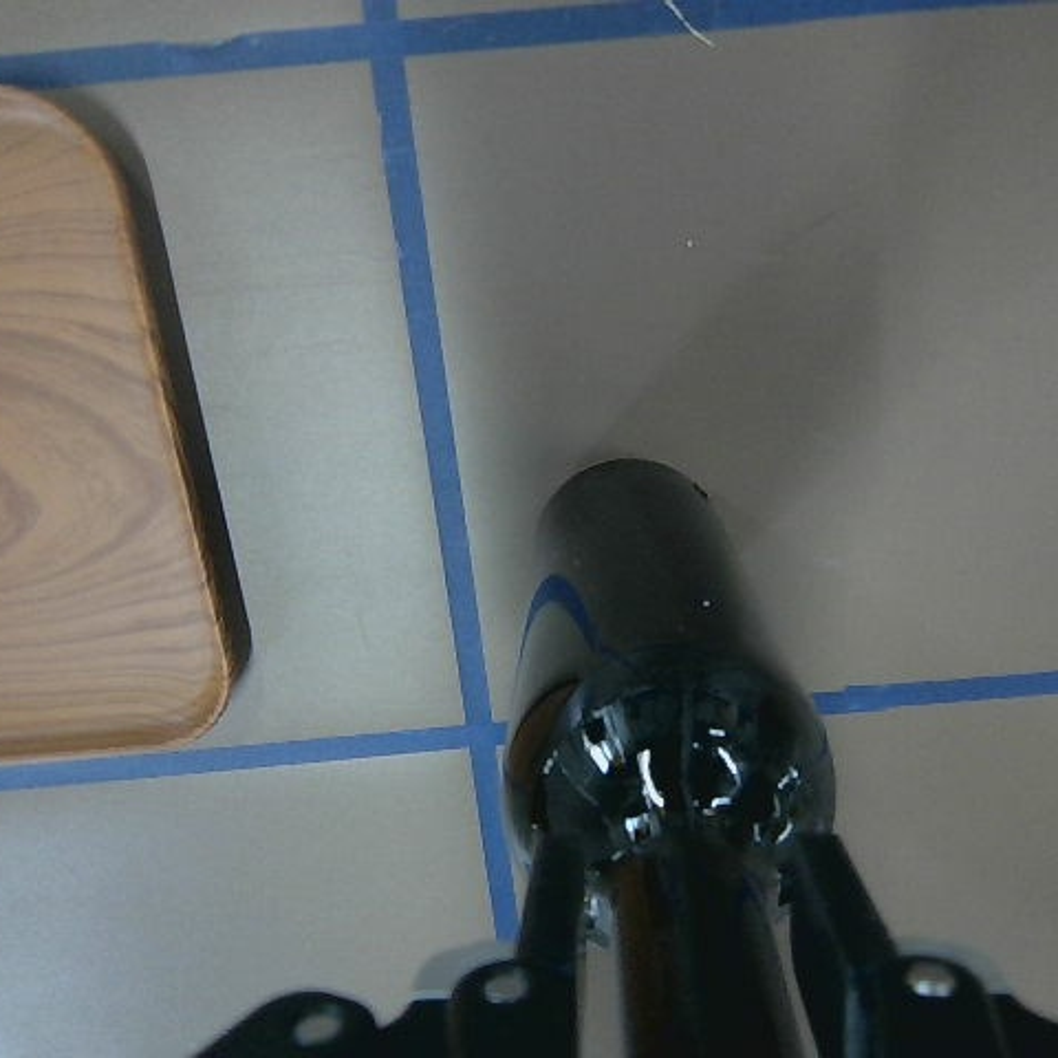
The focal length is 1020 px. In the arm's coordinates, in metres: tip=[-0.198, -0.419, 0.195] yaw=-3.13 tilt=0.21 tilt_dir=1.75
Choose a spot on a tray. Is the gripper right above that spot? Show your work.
Tray: at (31, 439)
Going straight down, the gripper lands at: (665, 767)
Gap right in the picture ≈ -0.197 m
Gap up in the picture ≈ 0.033 m
Picture right, in the arm's axes = (cos(yaw), sin(yaw)) = (cos(-3.13), sin(-3.13)) = (-1.000, -0.012)
Picture up, in the arm's axes = (-sin(yaw), cos(yaw)) = (0.012, -1.000)
Move = gap right · picture right + gap up · picture up = -0.197 · (-1.000, -0.012) + 0.033 · (0.012, -1.000) = (0.197, -0.031) m
Goal = tip + move = (-0.198, -0.419) + (0.197, -0.031) = (-0.001, -0.450) m
Distance to move = √(0.197² + (-0.031)²) = 0.199 m
Lined up (within 0.02 m)? 0.199 ≥ 0.02, so no
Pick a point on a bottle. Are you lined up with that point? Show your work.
Bottle: at (633, 571)
Going straight down, the gripper lands at: (665, 767)
Gap right in the picture ≈ -0.002 m
Gap up in the picture ≈ 0.014 m
Picture right, in the arm's axes = (cos(yaw), sin(yaw)) = (cos(-3.13), sin(-3.13)) = (-1.000, -0.012)
Picture up, in the arm's axes = (-sin(yaw), cos(yaw)) = (0.012, -1.000)
Move = gap right · picture right + gap up · picture up = -0.002 · (-1.000, -0.012) + 0.014 · (0.012, -1.000) = (0.002, -0.014) m
Goal = tip + move = (-0.198, -0.419) + (0.002, -0.014) = (-0.196, -0.433) m
Distance to move = √(0.002² + (-0.014)²) = 0.014 m
Lined up (within 0.02 m)? 0.014 < 0.02, so yes
